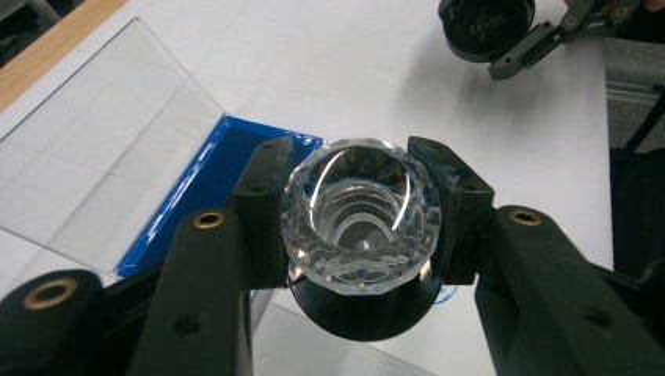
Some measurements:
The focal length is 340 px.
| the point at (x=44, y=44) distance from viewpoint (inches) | 15.5 |
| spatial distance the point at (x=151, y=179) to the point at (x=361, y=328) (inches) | 8.7 |
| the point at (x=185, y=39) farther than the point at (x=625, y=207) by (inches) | 3.5 |
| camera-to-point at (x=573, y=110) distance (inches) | 10.1 |
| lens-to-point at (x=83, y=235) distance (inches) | 9.3 |
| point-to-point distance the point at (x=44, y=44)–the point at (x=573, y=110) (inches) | 21.5 |
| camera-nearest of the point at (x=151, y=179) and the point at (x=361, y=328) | point at (x=361, y=328) |
